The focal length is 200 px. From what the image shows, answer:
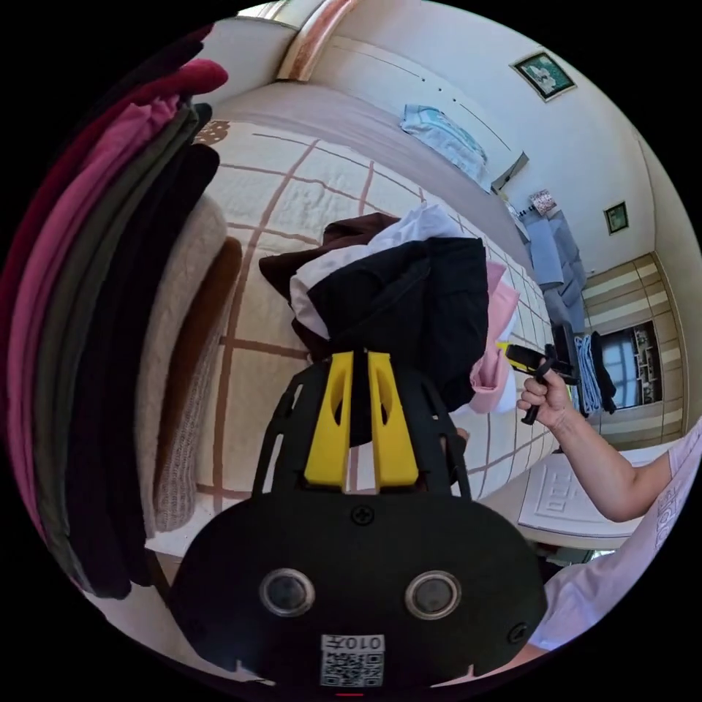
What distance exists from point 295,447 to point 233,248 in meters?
0.227

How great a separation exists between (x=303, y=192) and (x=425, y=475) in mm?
446

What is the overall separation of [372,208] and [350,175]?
0.120 metres

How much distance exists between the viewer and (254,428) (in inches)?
8.59

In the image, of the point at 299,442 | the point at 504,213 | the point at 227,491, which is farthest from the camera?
the point at 504,213

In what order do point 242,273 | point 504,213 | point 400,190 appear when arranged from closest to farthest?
point 242,273
point 400,190
point 504,213

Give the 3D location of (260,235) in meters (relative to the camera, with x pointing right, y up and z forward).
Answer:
(-0.140, 0.185, 0.259)

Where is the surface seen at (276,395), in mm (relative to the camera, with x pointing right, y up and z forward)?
(-91, -46, 232)

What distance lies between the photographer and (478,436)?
37.8 cm

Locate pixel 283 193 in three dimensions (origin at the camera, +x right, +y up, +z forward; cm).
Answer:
(-12.7, 29.8, 28.8)

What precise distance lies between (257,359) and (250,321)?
0.050 m

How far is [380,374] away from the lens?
10.8 cm

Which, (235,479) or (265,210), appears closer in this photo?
(235,479)

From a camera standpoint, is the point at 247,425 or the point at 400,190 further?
the point at 400,190

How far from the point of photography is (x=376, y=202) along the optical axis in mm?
387

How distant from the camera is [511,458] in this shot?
439 millimetres

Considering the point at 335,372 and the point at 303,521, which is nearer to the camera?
the point at 303,521

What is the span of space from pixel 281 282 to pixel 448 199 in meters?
0.733

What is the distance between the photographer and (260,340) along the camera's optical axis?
23.9cm

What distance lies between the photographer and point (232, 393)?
0.214 metres

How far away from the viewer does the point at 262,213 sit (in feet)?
0.870

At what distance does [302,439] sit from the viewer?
0.074 m

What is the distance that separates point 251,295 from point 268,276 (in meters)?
0.036
